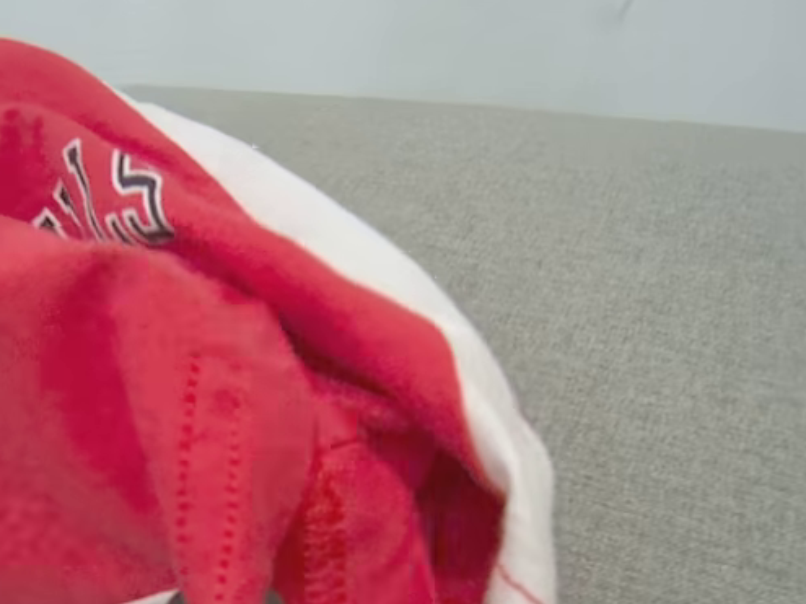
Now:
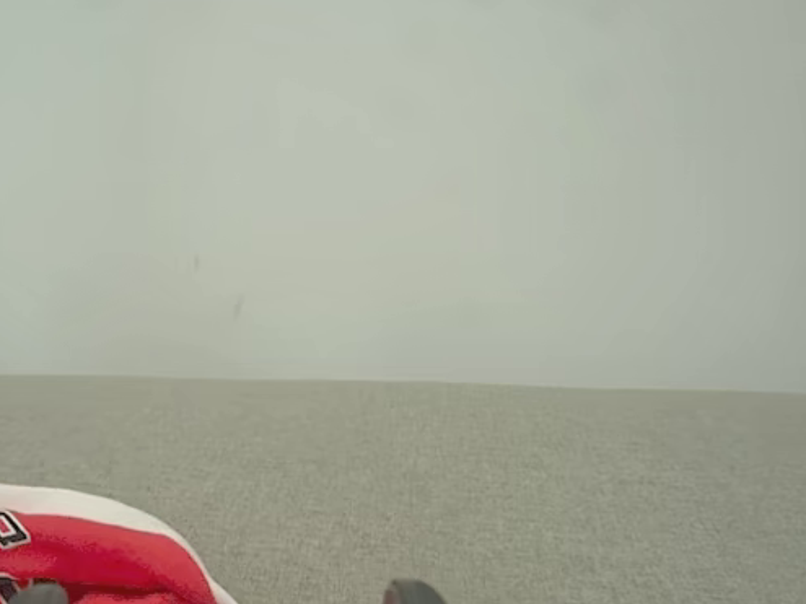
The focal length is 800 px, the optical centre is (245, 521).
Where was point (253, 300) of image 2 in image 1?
[639, 9]
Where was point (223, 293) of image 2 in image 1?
out of view
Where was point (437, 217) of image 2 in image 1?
out of view
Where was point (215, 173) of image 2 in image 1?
out of view
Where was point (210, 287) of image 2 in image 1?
out of view
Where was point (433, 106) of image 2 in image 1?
out of view
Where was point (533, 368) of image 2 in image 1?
out of view
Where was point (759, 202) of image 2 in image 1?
out of view
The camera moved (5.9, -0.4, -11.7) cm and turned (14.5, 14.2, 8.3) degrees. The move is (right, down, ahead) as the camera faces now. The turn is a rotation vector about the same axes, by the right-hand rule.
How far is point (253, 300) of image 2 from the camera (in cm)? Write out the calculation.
Same point in image 1: (639, 9)
Lens distortion: too large to triangulate
Estimated depth ≈ 65.5 cm
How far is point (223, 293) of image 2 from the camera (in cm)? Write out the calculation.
Same point in image 1: out of view, so can't triangulate
Estimated depth ≈ 65.9 cm
